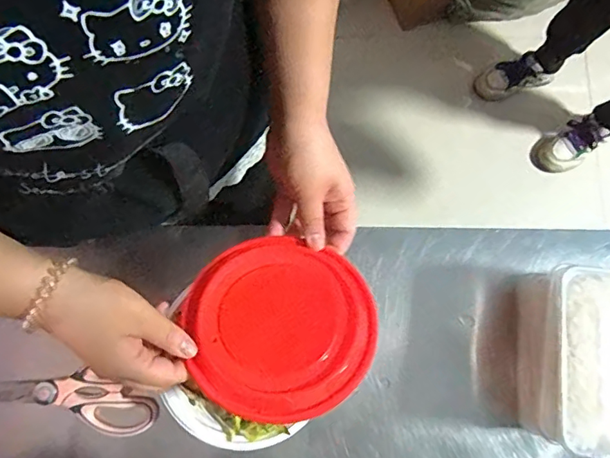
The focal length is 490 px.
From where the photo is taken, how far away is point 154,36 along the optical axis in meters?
0.230

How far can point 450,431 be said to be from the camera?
1.749ft

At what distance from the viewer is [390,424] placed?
534mm

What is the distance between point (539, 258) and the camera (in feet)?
1.855

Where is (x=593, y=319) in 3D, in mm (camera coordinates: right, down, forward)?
(259, 81, 444)

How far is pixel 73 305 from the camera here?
36.2cm

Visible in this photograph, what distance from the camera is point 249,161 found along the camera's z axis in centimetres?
59.6

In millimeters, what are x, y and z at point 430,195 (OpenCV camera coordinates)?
(359, -96, 1410)

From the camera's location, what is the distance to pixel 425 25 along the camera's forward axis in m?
1.510

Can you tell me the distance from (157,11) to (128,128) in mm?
83

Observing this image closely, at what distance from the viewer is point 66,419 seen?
0.580 m

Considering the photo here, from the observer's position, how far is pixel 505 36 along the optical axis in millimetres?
1453

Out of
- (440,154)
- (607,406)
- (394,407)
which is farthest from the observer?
(440,154)

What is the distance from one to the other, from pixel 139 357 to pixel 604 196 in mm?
1378

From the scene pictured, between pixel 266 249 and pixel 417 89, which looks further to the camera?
pixel 417 89

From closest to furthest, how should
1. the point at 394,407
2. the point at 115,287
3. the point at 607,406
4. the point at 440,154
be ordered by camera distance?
the point at 115,287 < the point at 607,406 < the point at 394,407 < the point at 440,154

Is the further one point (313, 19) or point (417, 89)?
point (417, 89)

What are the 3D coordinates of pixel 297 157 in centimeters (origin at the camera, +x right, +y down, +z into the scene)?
(-0.7, -6.5, 44.7)

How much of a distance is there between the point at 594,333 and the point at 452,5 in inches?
50.04

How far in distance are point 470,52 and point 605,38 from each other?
1.424ft

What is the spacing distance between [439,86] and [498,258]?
1063mm

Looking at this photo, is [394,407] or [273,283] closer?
[273,283]

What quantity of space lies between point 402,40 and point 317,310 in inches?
51.88
